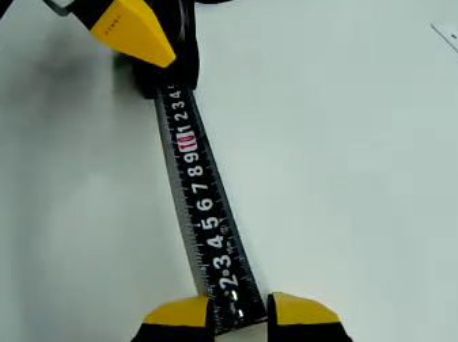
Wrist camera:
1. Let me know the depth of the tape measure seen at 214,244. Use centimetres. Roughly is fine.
12
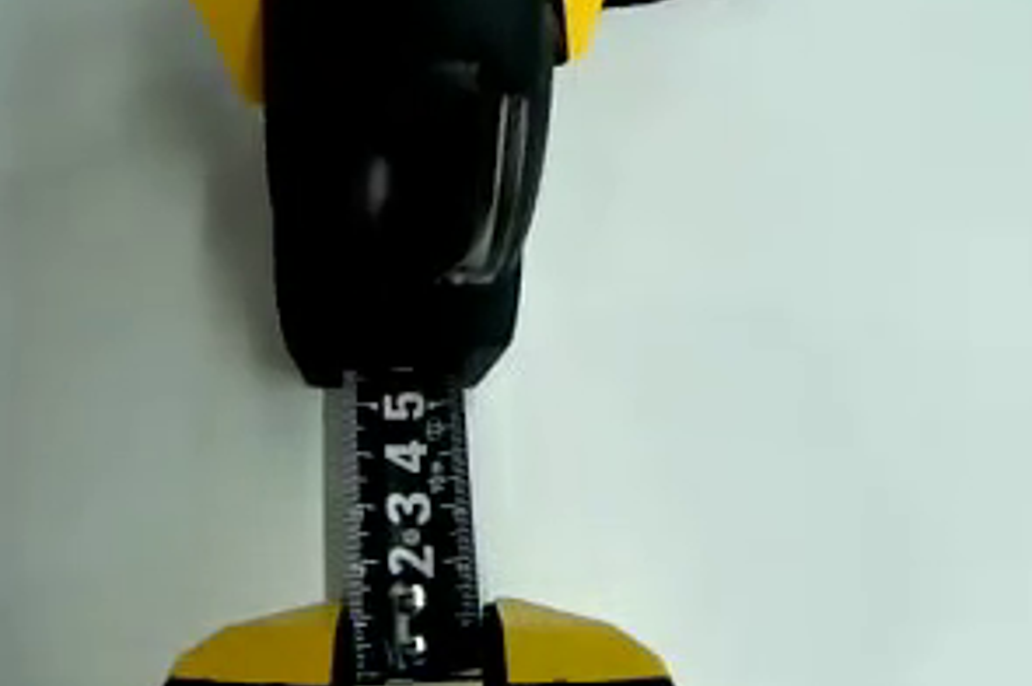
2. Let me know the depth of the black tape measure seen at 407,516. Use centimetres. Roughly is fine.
12
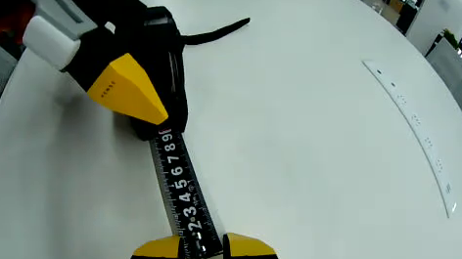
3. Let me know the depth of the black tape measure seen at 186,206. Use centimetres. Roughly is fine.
12
